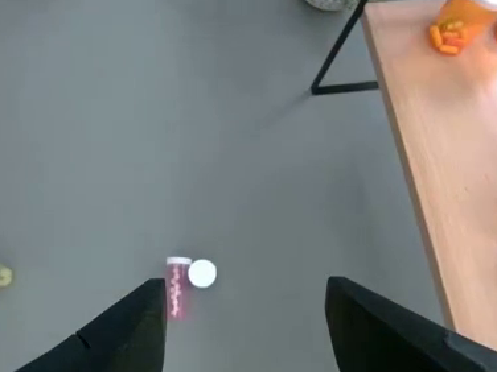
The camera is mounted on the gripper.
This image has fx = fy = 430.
Relative to the bottle at (451, 34), which way, right or left in the camera view, is the gripper's sideways misalignment? Format: JSON
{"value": "left"}
To remove the bottle at (451, 34) from the shot by discarding one half, right or left, which half goes? Format: JSON
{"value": "right"}
